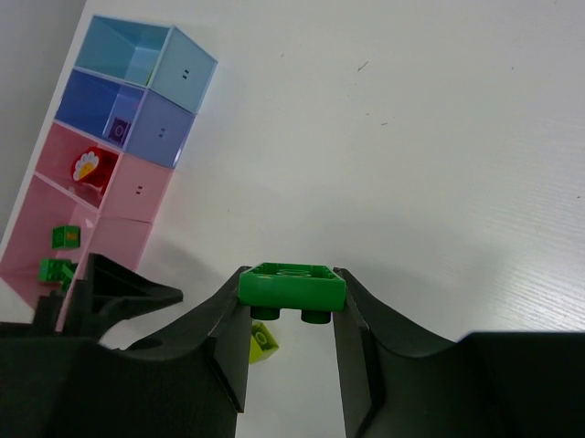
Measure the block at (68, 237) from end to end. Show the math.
Real size ≈ 3.7 cm
Endpoints: (52, 237), (79, 237)
Size in the image = 79 − 52 = 27 px
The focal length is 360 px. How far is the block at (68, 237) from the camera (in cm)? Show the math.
Depth = focal length × real size ÷ size in the image = 360 × 3.7 ÷ 27 = 49.3 cm
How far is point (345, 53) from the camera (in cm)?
37.2
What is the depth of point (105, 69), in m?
0.50
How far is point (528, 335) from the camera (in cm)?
3.4
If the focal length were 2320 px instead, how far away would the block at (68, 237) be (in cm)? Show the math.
Depth = focal length × real size ÷ size in the image = 2320 × 3.7 ÷ 27 = 317.9 cm
